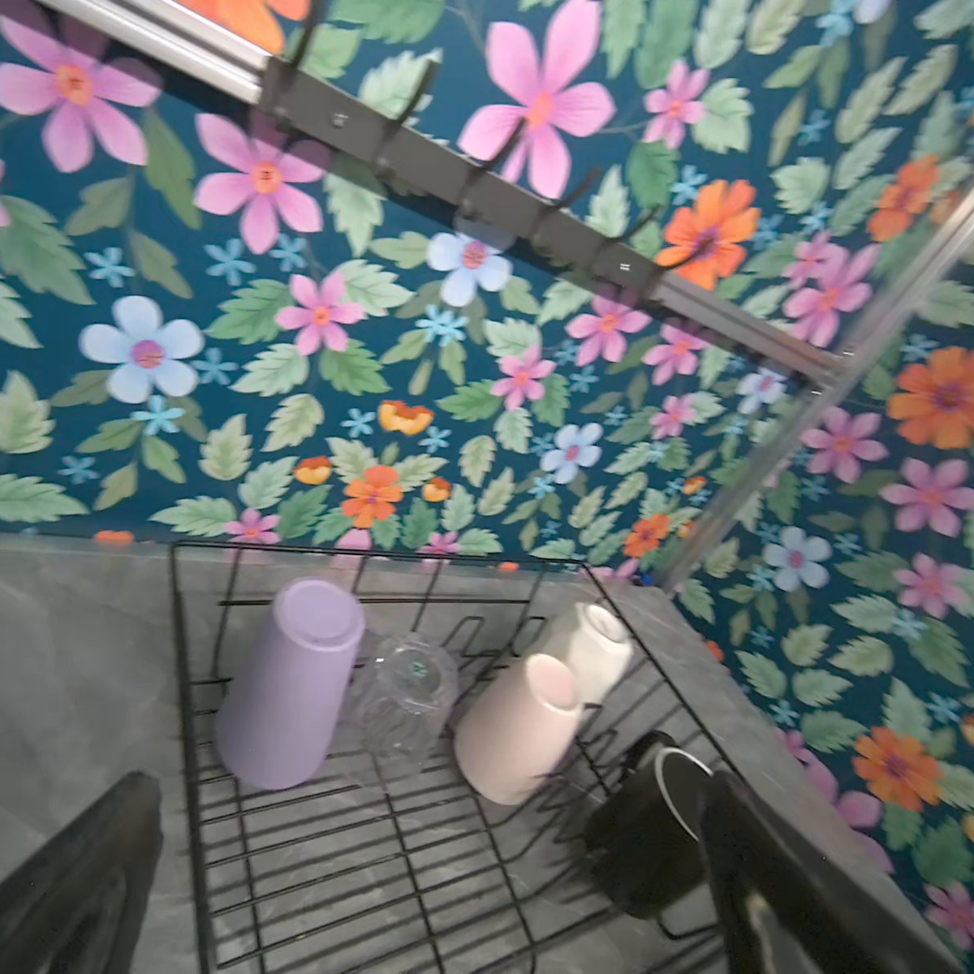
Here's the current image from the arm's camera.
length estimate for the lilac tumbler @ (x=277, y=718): 5.8 in.
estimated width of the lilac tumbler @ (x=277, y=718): 2.7 in.
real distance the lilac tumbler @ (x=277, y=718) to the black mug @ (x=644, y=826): 11.2 in.
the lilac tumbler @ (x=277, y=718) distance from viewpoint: 14.1 in.
